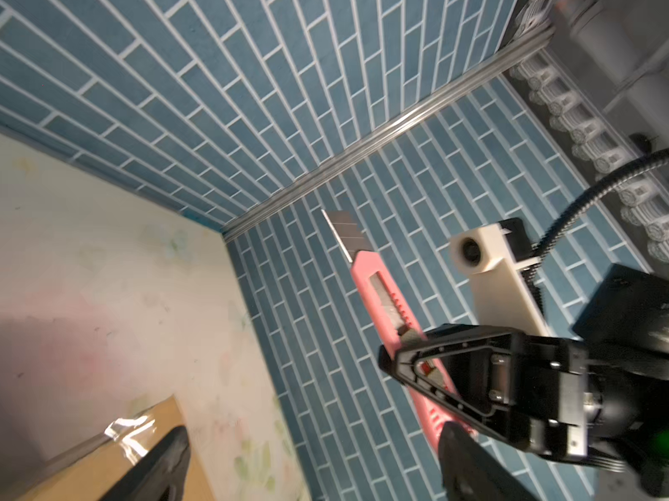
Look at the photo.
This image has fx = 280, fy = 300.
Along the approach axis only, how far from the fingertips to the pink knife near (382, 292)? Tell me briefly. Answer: The pink knife near (382, 292): 10.3 centimeters.
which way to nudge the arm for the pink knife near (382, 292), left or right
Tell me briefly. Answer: right
